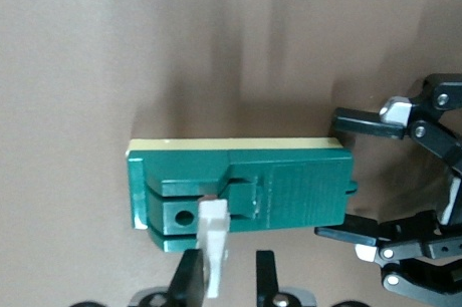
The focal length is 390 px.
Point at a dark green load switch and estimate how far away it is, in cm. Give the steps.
Pixel: (267, 184)
Opposite edges: (130, 196), (354, 193)
Size in the image = √((354 − 130)² + (196 − 193)²) = 224 px
True size ≈ 12.0 cm
Distance = focal length × true size / size in the image = 390 × 12.0 / 224 = 20.9 cm
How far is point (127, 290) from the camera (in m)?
0.25
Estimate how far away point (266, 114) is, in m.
0.22
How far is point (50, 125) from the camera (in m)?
0.20
